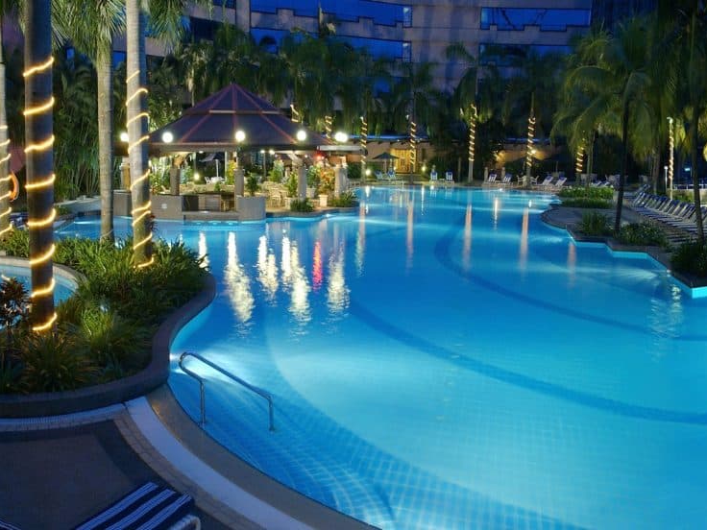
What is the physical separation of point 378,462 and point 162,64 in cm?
3800

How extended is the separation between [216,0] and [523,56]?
23.4 m

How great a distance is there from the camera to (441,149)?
57767mm

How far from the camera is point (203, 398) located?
7.01 metres

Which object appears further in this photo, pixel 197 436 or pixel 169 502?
pixel 197 436

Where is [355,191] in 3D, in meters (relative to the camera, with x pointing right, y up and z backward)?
(0.13, 4.08, -42.69)

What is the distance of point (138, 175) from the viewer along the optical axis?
12039mm

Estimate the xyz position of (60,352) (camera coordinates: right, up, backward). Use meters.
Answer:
(-2.68, -0.80, -7.02)

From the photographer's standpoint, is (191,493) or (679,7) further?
(679,7)

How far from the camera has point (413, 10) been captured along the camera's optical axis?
62043mm

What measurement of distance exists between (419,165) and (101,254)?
165 feet

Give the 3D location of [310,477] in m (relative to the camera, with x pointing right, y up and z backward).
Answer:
(-0.35, -1.74, -6.31)

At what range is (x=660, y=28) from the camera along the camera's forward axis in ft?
53.0

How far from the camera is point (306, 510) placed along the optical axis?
5042 mm

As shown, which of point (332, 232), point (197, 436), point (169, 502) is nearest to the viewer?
point (169, 502)

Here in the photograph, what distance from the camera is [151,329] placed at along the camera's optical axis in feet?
30.4

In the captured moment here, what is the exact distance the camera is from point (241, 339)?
10.5 metres

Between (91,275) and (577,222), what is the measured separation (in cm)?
1789

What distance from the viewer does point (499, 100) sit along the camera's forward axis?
53.0 metres

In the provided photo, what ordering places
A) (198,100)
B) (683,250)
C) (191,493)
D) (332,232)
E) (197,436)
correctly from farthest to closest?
(198,100), (332,232), (683,250), (197,436), (191,493)

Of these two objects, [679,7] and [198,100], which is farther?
[198,100]

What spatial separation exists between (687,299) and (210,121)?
14.9m

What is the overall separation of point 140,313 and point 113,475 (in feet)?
15.9
